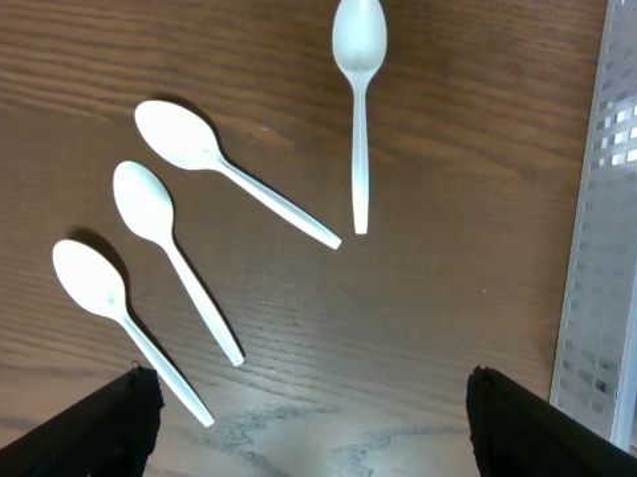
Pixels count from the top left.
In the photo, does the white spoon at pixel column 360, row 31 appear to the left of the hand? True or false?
false

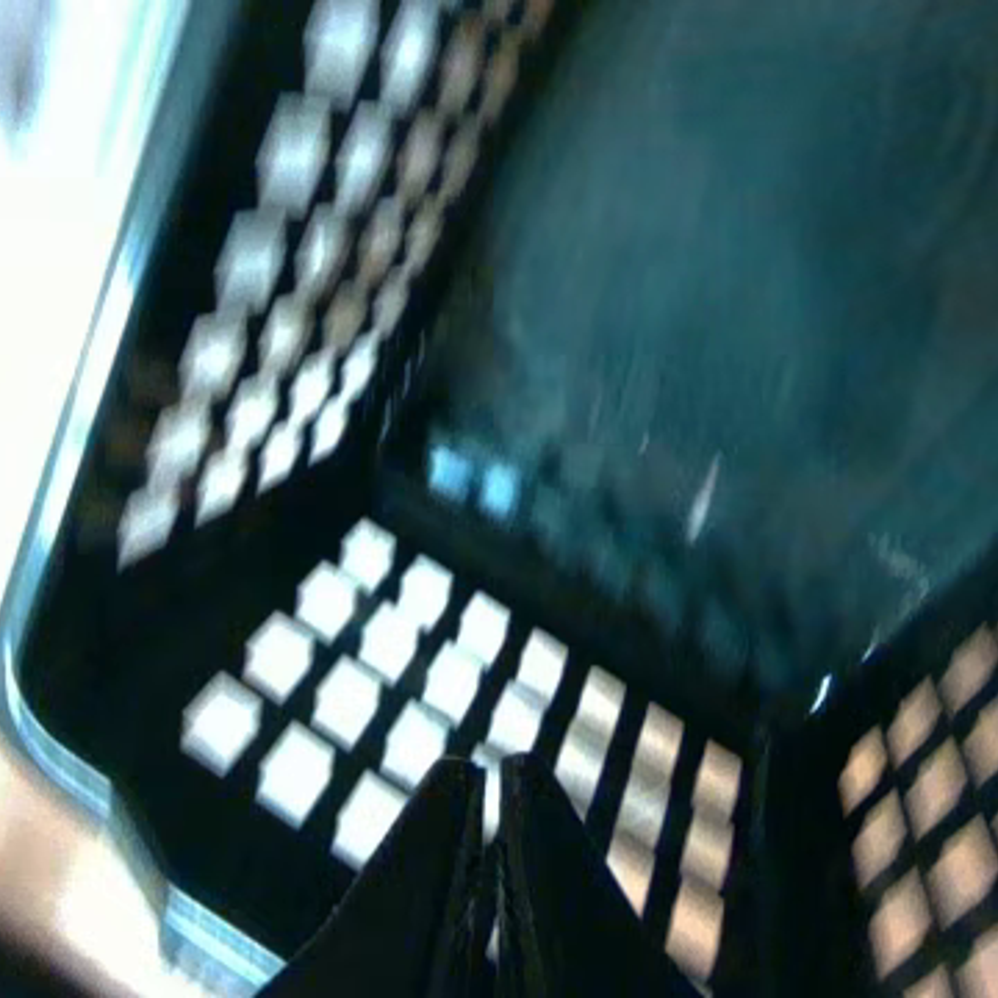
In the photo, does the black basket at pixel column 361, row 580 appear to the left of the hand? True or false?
true

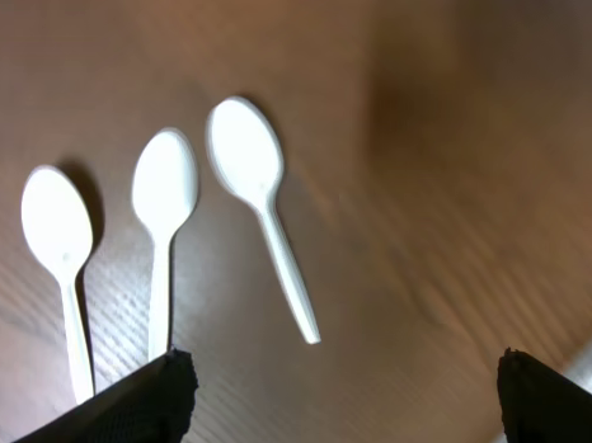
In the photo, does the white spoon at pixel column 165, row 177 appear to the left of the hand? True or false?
true

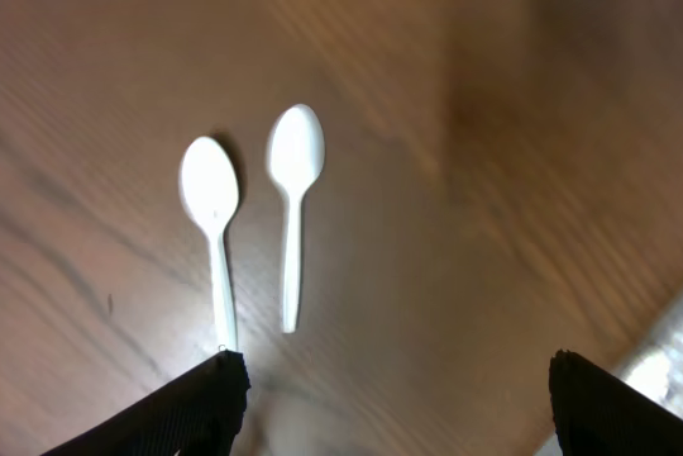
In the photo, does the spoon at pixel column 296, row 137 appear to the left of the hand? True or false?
true

